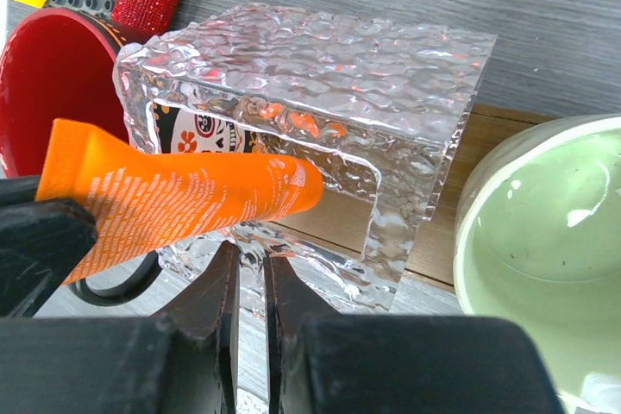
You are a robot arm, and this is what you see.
The red mug @ (53, 84) lies ahead of the gripper tips, along the gripper axis, by 0.091 m.
The lateral shift required before the jaws line up with the red mug @ (53, 84) is 0.106 m to the left.
